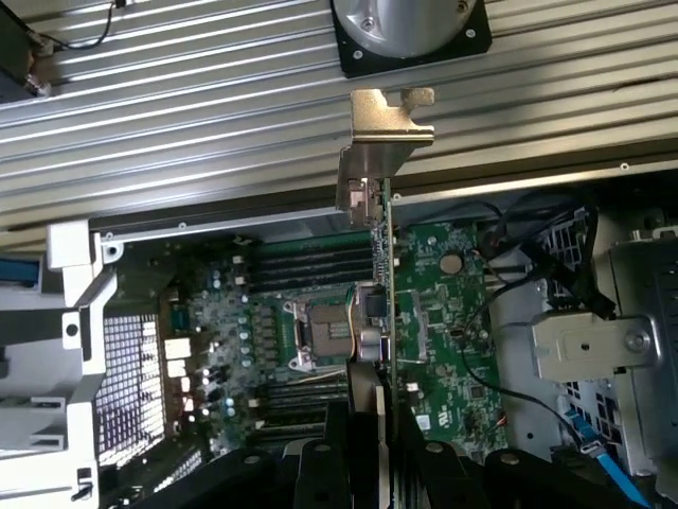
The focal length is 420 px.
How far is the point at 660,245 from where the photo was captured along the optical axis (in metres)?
0.297

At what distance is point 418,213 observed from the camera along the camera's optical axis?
0.346 meters

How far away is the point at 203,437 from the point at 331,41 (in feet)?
1.419

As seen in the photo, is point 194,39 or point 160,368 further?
point 194,39

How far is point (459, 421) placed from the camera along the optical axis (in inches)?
15.14

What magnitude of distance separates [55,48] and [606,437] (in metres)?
0.672

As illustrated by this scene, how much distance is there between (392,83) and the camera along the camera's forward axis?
44.4 cm

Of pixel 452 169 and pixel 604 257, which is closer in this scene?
pixel 452 169

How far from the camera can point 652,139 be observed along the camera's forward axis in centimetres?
41.1

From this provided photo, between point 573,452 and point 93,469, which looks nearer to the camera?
point 93,469

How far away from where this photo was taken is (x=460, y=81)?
0.438 metres

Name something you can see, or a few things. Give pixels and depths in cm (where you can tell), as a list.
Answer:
- CPU socket [323, 334]: 40.0 cm
- gpu [384, 276]

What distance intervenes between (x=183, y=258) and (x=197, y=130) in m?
0.147

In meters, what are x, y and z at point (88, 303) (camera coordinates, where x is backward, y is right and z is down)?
(-0.283, -0.171, 0.030)

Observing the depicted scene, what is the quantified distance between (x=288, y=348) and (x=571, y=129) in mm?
361

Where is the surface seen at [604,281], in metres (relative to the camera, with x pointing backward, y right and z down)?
(-0.310, 0.200, 0.017)

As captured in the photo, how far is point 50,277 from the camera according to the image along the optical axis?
41.4 centimetres

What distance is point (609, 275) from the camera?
309 mm
